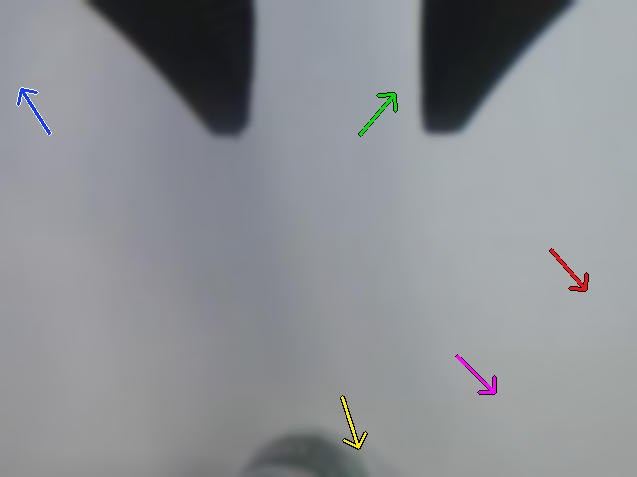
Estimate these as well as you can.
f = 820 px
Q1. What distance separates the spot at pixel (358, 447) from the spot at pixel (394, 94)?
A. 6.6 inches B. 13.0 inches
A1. A.

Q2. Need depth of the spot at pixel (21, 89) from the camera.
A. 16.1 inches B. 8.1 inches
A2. A.

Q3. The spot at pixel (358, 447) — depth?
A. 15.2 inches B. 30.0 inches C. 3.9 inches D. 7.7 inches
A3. A.

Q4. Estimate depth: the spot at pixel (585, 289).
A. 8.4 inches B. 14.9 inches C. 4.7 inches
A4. B.

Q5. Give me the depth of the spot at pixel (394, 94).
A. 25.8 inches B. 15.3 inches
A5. B.

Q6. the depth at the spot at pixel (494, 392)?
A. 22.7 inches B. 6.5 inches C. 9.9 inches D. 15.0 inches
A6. D.

